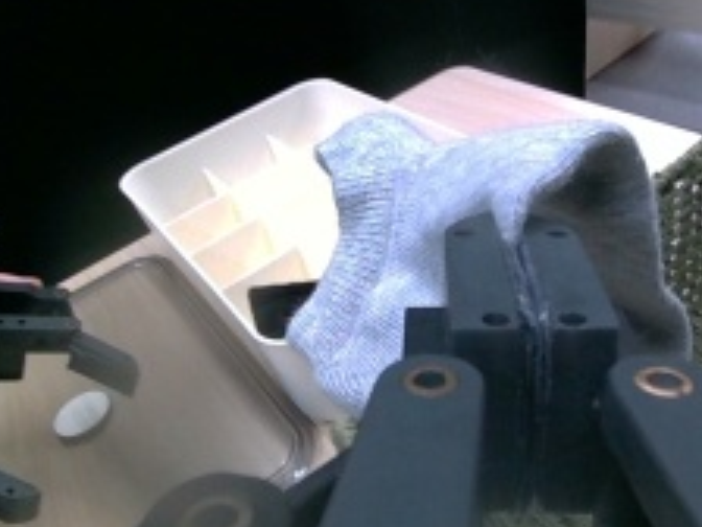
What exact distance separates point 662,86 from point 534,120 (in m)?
1.490

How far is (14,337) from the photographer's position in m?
0.375

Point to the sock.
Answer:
(412,196)

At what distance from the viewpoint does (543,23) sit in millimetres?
1361

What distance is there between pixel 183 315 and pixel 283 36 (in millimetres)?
983

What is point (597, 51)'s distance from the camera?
6.478ft

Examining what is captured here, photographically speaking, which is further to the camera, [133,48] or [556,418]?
[133,48]

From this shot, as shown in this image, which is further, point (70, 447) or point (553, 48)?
point (553, 48)

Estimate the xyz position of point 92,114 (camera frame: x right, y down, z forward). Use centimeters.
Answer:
(-43.9, -25.9, 122.5)

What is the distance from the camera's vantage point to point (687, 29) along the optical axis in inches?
61.50

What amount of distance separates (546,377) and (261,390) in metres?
0.376

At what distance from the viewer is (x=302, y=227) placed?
0.521m

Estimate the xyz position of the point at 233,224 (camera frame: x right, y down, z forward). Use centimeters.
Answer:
(-9.2, -3.2, 56.2)

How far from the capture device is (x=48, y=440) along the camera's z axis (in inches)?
18.29

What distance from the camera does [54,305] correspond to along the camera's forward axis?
39.7 cm

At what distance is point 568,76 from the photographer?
1.413 meters

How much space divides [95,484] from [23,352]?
0.300 feet

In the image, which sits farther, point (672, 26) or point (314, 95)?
point (672, 26)
